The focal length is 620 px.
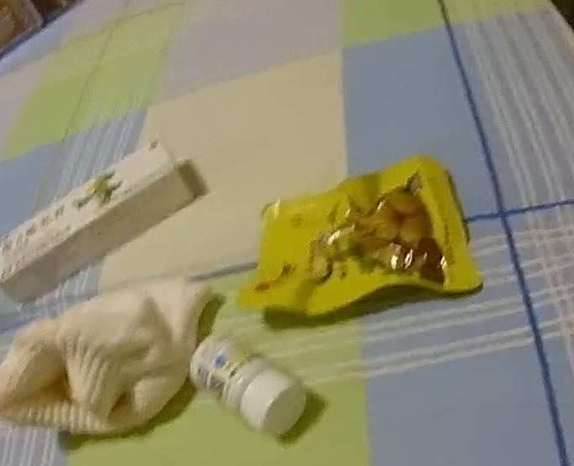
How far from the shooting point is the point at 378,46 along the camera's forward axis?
407 mm

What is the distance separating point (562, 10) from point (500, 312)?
1.496ft

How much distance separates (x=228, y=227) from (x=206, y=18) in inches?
10.11

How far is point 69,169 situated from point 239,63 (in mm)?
143

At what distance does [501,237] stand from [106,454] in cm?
21.0

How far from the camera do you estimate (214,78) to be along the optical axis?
44.4 centimetres

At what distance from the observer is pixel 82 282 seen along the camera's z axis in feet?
1.148

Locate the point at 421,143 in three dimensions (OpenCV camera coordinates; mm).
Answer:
(72, -50, 334)

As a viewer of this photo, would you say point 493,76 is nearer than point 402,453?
No

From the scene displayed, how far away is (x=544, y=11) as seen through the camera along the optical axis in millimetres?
384

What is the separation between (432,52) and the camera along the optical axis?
385 millimetres

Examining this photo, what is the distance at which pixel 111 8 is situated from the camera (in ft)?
1.992

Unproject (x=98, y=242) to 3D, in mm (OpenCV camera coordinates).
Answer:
(-108, 3, 351)

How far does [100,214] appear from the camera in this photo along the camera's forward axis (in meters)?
0.344

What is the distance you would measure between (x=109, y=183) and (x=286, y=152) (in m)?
0.104

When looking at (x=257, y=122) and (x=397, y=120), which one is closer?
(x=397, y=120)

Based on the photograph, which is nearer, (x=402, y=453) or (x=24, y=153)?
(x=402, y=453)

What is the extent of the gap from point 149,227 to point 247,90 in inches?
4.86

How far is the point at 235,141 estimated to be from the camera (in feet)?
1.267

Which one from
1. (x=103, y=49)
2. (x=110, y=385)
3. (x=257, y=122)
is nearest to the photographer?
(x=110, y=385)

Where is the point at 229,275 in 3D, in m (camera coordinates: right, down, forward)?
(-0.029, 0.021, 0.317)

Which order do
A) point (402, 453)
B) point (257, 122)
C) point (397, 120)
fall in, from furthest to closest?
point (257, 122)
point (397, 120)
point (402, 453)

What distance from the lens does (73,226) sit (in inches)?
13.59
